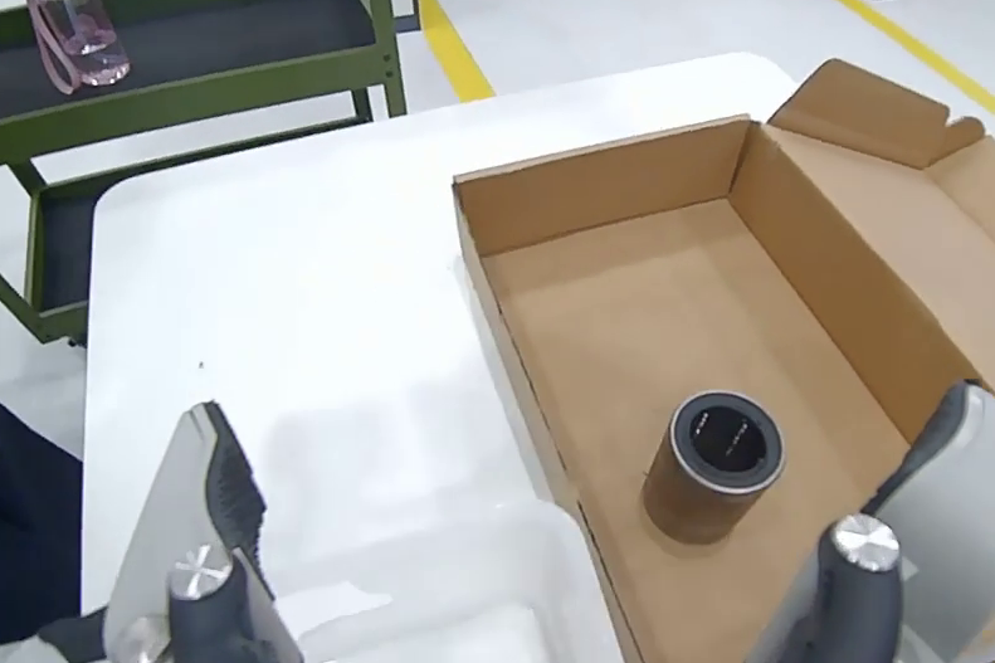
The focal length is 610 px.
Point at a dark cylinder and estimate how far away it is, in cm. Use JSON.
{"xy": [733, 456], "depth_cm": 27.6}
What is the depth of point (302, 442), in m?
0.339
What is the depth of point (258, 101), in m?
0.832
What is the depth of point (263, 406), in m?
0.352
